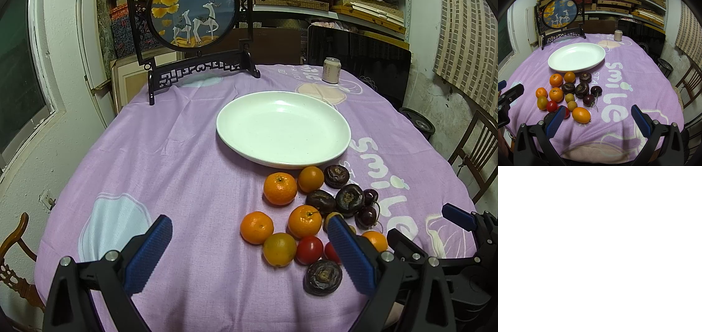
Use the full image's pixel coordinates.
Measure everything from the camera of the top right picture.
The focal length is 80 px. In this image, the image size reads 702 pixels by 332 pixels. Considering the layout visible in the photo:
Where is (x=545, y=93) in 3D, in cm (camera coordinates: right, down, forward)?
(-15.5, 3.0, 19.0)

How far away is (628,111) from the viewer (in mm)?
179

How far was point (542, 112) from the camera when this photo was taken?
0.533 ft

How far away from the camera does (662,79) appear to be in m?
0.252

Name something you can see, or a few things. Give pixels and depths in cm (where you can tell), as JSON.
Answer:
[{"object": "black stand", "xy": [560, 14]}, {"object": "orange kumquat", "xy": [581, 115], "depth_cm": 14.6}, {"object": "white oval plate", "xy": [559, 65], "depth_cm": 29.5}]

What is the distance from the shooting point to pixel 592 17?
0.968 meters

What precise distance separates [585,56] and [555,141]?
1.109 ft

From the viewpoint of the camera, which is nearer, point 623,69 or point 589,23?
point 623,69

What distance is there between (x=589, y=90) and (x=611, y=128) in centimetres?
12.2

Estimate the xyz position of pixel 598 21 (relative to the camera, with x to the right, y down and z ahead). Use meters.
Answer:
(-0.007, -0.997, 0.968)

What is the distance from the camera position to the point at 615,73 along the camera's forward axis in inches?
10.89

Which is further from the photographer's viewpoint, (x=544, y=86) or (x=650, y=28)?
(x=650, y=28)

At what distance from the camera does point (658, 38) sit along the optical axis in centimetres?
94.2

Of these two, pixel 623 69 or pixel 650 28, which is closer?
pixel 623 69

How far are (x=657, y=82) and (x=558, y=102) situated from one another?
0.347 m

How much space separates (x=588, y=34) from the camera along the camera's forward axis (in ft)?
2.156

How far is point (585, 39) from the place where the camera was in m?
0.562

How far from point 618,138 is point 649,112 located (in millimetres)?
109
